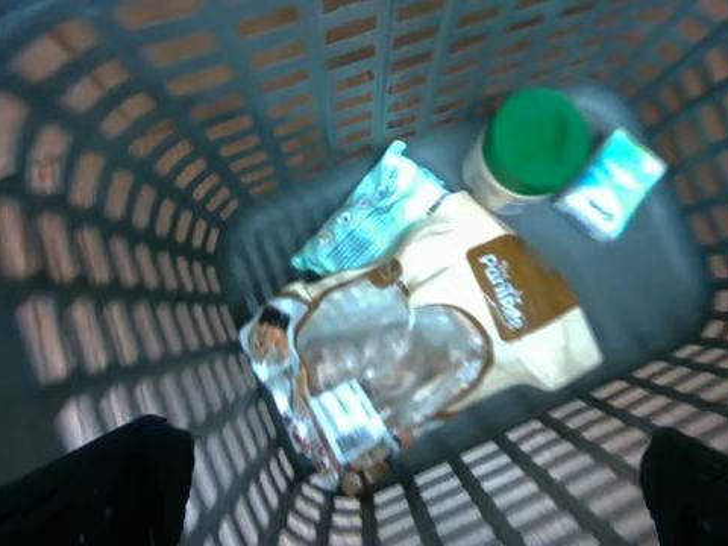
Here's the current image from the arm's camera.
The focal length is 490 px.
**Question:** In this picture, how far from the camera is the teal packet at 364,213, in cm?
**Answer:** 35.5 centimeters

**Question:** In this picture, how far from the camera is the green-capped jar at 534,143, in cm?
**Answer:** 31.3 centimeters

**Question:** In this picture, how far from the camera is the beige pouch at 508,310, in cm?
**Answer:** 32.0 centimeters

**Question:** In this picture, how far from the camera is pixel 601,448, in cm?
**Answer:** 27.4 centimeters

